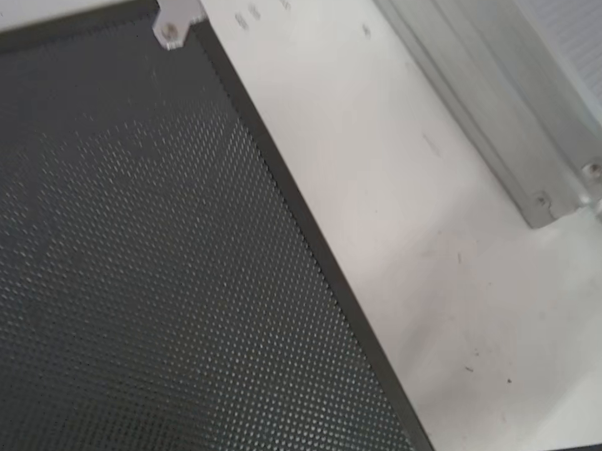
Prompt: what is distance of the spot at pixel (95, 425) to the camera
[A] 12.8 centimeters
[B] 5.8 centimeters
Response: A

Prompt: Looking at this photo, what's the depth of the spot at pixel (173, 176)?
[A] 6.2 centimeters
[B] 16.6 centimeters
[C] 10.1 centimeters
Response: B

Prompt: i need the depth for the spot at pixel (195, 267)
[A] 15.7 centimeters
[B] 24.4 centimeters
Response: A

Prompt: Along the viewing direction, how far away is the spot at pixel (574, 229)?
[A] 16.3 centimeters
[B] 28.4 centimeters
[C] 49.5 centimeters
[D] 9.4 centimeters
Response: B

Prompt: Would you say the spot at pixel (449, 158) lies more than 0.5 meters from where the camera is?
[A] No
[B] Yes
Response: A

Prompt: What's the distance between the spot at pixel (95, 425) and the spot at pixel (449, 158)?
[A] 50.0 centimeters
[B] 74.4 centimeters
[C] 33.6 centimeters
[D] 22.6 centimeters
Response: D

